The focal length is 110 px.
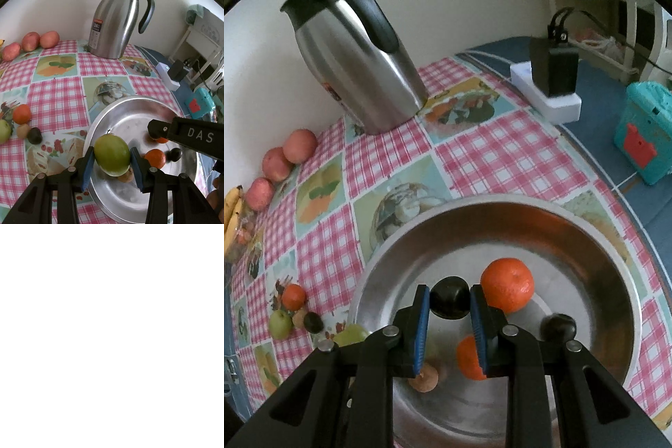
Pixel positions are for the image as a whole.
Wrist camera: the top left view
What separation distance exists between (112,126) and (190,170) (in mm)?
196

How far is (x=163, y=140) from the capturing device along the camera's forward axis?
0.555 feet

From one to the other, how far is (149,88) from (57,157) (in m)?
0.265

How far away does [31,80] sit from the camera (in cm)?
18.9

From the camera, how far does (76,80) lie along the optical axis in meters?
0.219

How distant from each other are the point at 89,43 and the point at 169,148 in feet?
1.186

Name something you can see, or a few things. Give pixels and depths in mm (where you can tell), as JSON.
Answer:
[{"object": "black adapter", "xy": [177, 70], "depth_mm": 263}, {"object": "dark fruit", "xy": [35, 135], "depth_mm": 123}, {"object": "steel jug", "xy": [114, 29]}, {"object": "round metal plate", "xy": [106, 117], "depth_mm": 159}, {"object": "brown fruit", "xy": [22, 131], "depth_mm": 119}, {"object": "large green fruit", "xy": [112, 157], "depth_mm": 95}]

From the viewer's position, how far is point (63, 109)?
0.580 feet

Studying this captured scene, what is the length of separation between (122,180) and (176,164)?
0.133 m

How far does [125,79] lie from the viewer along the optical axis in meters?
0.262

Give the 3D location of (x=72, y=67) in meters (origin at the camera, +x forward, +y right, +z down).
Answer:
(0.237, -0.098, -0.112)

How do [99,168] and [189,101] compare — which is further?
[189,101]

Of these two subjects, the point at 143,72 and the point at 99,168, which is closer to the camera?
the point at 99,168

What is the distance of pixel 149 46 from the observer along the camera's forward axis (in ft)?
1.500

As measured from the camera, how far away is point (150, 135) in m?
0.145

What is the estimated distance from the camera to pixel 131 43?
0.425m

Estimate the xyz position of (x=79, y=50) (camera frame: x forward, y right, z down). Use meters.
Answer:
(0.293, -0.103, -0.201)

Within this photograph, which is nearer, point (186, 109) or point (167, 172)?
point (167, 172)
